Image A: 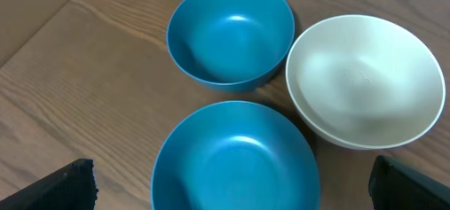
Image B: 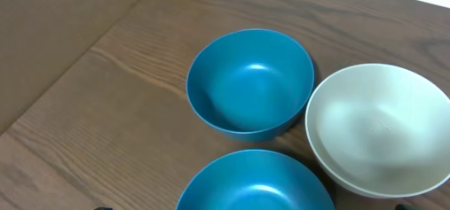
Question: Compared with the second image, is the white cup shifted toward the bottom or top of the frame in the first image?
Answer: top

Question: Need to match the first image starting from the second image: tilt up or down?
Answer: down

